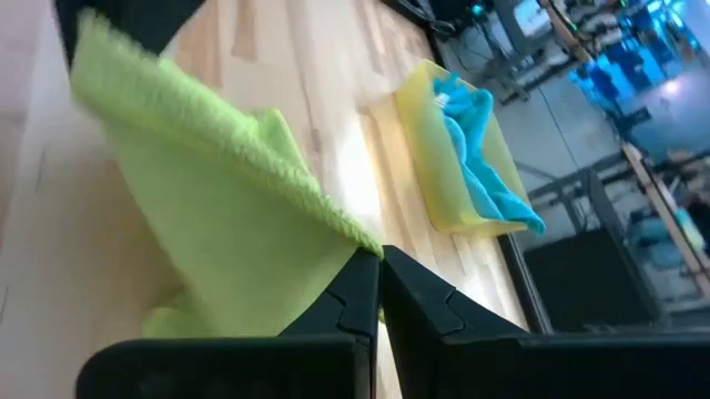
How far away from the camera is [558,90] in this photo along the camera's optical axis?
15.884ft

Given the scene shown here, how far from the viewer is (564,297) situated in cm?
234.7

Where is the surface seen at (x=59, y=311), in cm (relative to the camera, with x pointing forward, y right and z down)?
(19.8, -16.3, 6.4)

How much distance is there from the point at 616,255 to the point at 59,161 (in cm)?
265.8

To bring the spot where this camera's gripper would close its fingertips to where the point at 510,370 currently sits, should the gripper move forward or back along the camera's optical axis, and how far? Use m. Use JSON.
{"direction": "back", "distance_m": 0.071}

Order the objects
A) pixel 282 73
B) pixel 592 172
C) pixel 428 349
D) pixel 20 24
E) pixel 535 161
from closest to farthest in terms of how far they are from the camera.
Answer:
pixel 428 349 → pixel 20 24 → pixel 282 73 → pixel 592 172 → pixel 535 161

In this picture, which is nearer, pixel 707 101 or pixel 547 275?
pixel 547 275

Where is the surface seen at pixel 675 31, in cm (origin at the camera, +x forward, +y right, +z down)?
(394.8, 355.8, -182.3)

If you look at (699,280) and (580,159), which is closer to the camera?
(699,280)

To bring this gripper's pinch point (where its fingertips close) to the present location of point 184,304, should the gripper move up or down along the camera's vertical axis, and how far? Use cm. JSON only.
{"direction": "down", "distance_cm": 5.1}

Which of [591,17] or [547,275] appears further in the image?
[591,17]

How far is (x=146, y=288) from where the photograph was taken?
0.758ft

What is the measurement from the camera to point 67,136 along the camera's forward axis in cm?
23.8

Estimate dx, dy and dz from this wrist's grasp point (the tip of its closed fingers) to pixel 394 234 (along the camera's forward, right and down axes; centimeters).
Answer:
(31.4, 3.8, 2.5)

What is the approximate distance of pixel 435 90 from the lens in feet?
1.858

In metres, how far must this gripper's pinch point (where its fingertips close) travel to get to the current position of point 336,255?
0.016

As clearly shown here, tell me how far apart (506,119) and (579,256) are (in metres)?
1.655

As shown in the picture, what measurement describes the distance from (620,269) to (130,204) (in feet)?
8.606

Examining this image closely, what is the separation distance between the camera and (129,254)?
9.16 inches

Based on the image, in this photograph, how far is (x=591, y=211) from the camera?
2699 millimetres

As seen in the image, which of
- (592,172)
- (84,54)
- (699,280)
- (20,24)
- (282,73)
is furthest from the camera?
(592,172)

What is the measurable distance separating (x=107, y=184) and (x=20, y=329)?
0.096m

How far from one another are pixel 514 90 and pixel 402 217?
140.37 inches

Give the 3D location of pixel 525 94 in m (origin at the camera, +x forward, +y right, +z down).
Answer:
(3.556, 1.710, -1.012)

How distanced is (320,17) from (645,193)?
2.816 metres

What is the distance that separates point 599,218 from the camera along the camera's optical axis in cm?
253.9

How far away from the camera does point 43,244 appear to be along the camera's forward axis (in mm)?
207
